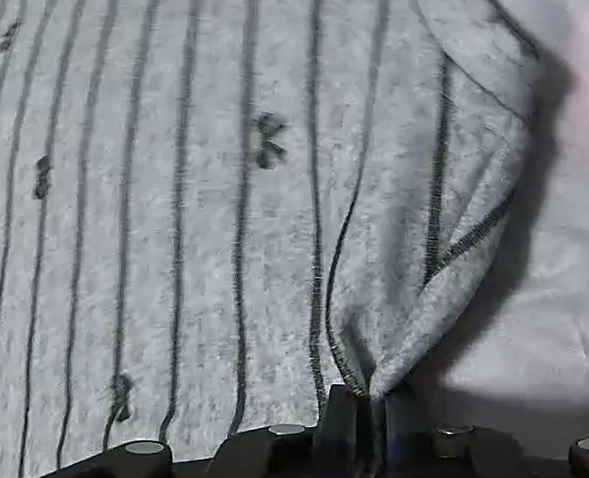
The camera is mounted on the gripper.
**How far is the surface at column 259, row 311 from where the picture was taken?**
16.8 cm

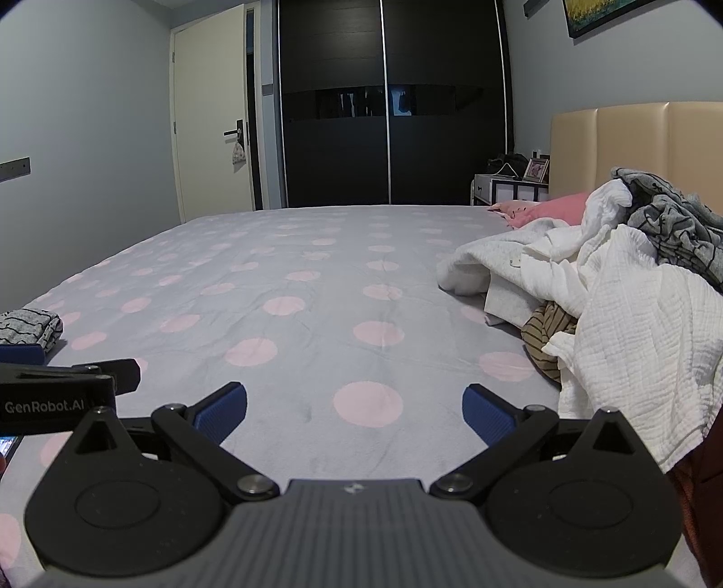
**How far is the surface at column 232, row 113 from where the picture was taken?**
212.1 cm

